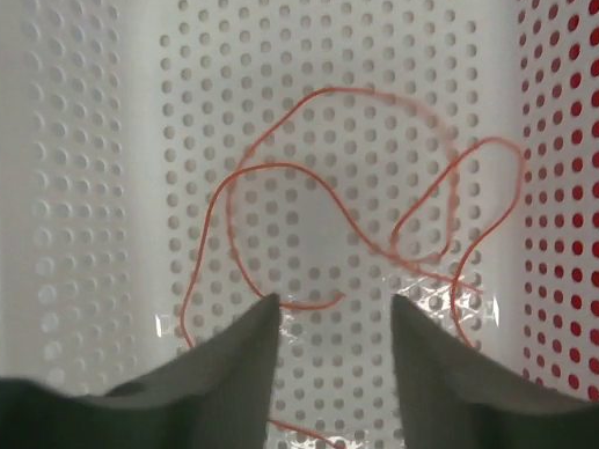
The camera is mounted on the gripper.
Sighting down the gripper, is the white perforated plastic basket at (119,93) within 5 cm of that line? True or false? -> False
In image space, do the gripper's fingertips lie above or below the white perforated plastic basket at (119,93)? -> Below
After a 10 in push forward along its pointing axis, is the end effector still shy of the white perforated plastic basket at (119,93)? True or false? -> False
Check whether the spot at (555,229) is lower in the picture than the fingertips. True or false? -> False
